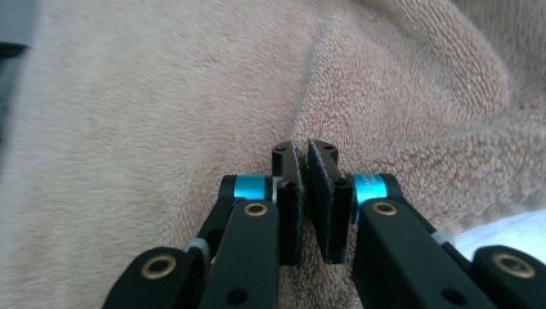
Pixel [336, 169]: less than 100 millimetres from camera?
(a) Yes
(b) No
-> a
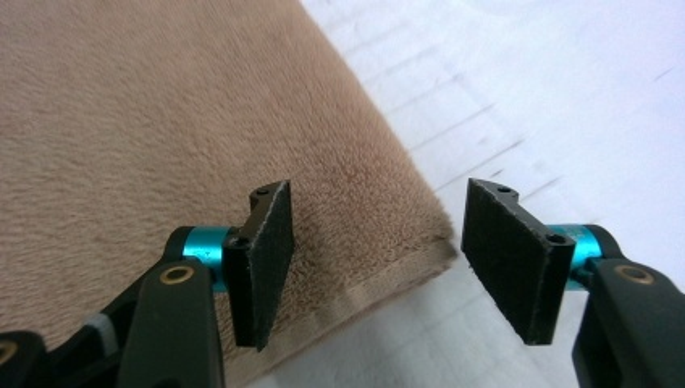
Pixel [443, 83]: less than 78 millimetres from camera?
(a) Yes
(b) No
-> b
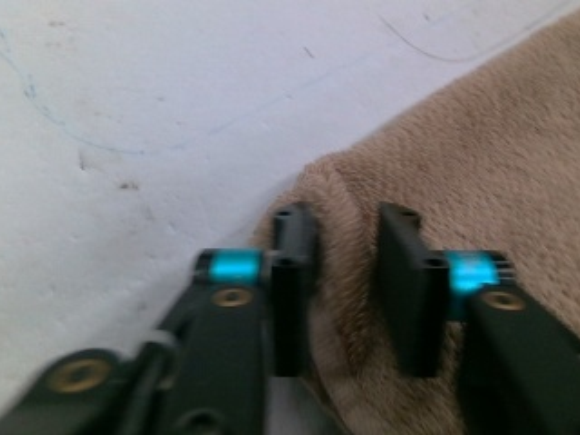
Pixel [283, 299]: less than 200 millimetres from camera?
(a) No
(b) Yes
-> b
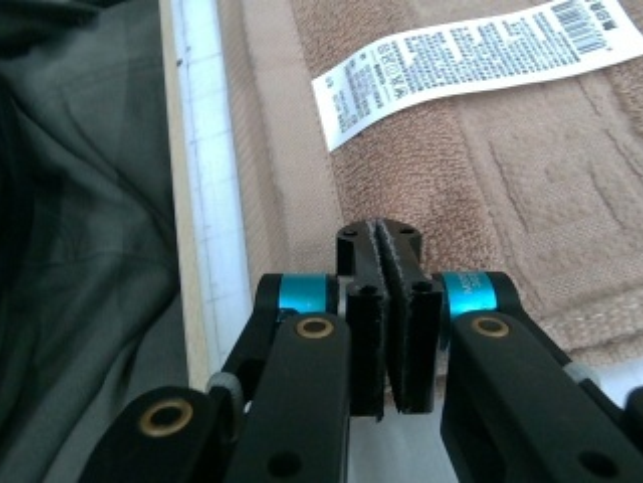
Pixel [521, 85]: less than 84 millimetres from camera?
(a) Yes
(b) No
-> b
